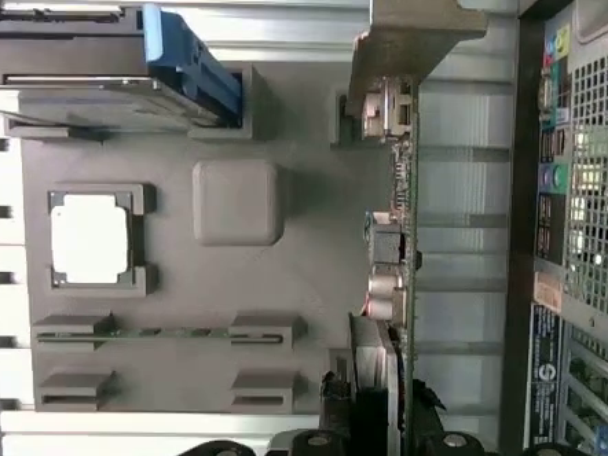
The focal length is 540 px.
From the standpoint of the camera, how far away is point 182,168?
323mm

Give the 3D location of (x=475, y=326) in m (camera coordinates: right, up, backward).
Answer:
(0.106, -0.061, -0.327)

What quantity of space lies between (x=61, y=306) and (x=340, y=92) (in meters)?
0.207

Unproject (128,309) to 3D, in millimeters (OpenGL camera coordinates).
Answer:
(-104, -49, -333)

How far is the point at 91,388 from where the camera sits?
0.315 meters

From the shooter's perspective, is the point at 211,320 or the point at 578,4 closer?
the point at 578,4

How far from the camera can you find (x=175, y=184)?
0.324m

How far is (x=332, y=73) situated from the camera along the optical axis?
31.4 centimetres

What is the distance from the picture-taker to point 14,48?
17.3 centimetres

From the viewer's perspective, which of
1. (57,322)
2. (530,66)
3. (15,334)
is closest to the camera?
(530,66)

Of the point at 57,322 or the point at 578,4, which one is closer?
the point at 578,4

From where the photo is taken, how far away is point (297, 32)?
1.048 ft

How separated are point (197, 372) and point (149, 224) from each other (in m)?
0.094

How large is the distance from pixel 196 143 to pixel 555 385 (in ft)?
0.837

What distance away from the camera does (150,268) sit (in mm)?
323

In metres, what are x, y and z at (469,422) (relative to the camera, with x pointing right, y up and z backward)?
(0.104, -0.123, -0.331)

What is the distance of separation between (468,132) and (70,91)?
220 mm

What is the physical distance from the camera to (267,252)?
1.071 feet

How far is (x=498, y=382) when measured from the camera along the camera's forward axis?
32.8 cm

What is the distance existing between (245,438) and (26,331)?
15.0 centimetres

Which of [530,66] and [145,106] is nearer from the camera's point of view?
[145,106]

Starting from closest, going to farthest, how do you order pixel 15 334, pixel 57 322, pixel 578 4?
pixel 578 4 → pixel 57 322 → pixel 15 334

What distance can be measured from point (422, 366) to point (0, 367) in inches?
10.30
